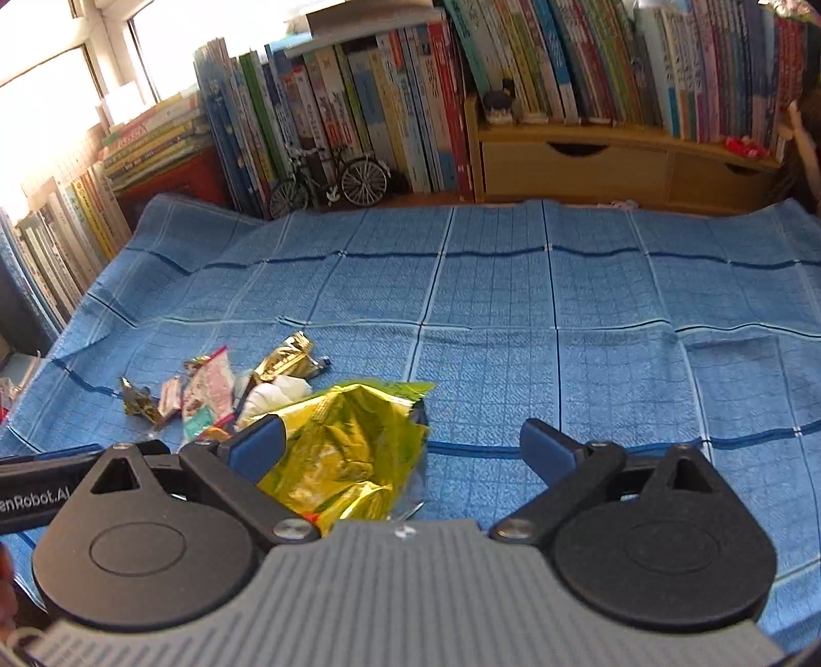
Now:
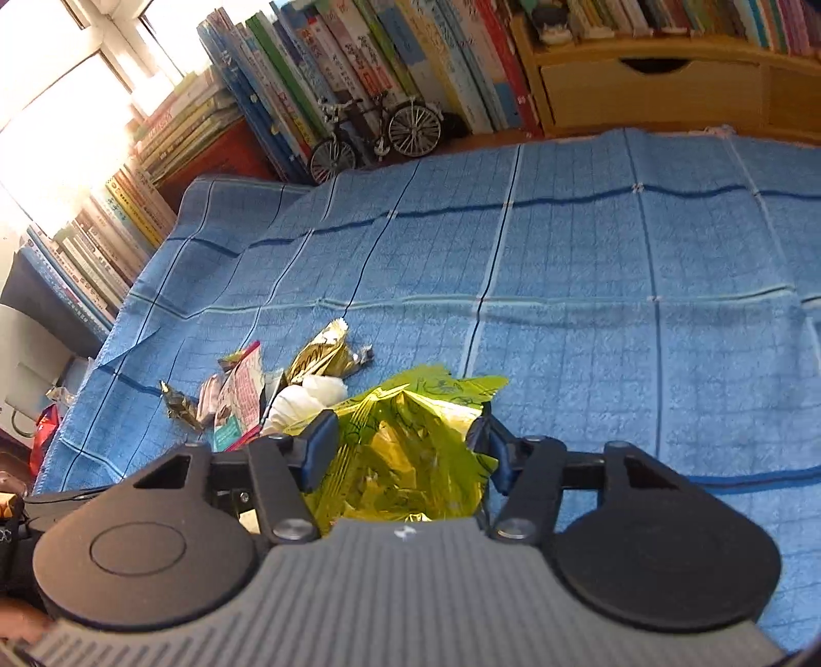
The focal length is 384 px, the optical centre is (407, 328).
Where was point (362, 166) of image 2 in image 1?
[311, 208]
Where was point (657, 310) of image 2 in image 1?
[557, 335]
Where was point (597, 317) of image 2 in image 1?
[510, 339]
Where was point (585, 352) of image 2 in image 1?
[501, 363]
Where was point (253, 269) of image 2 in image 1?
[208, 288]
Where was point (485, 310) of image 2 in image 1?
[423, 333]
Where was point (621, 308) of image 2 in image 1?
[529, 334]
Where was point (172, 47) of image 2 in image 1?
[150, 59]
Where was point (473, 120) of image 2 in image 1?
[415, 181]
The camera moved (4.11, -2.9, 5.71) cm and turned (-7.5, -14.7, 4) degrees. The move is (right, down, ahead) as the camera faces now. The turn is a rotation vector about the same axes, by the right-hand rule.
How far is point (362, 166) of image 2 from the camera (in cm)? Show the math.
In image 1: (311, 208)
Lens distortion: too large to triangulate
Estimated depth ~ 44.9 cm
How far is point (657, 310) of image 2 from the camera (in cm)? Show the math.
In image 1: (557, 335)
Lens distortion: too large to triangulate
Estimated depth ~ 18.3 cm
